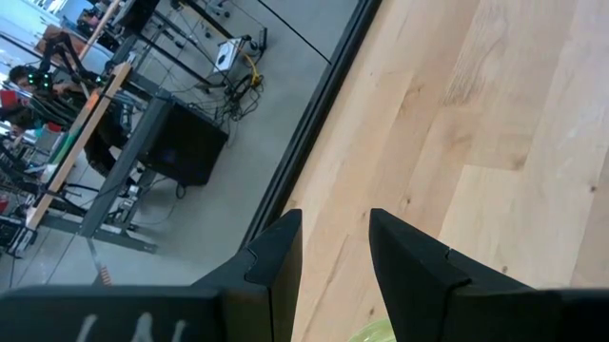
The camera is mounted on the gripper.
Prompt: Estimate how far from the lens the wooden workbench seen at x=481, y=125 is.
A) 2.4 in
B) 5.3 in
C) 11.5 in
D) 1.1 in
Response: C)

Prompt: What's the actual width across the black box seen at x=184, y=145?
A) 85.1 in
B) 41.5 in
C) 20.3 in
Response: C)

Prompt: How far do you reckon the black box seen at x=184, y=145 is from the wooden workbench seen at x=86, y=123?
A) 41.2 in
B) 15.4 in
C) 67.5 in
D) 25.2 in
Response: D)

